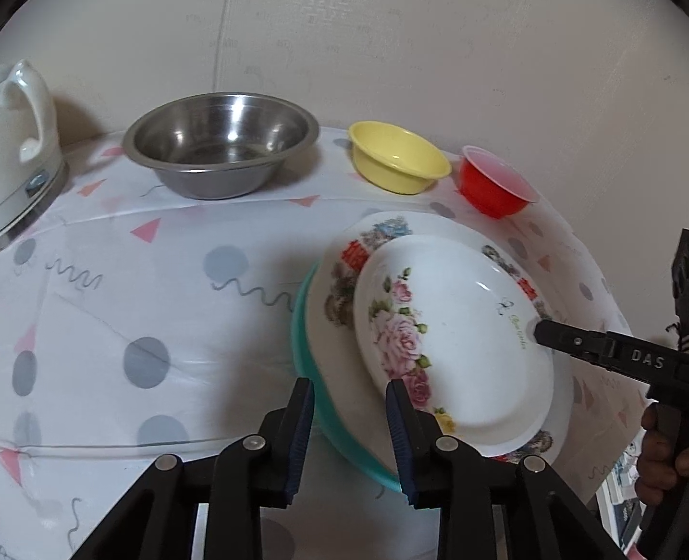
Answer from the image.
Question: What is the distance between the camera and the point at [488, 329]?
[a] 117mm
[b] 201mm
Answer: b

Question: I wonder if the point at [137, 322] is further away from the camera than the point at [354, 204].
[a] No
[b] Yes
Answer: a

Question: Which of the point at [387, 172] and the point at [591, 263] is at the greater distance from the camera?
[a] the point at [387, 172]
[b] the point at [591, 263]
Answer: b

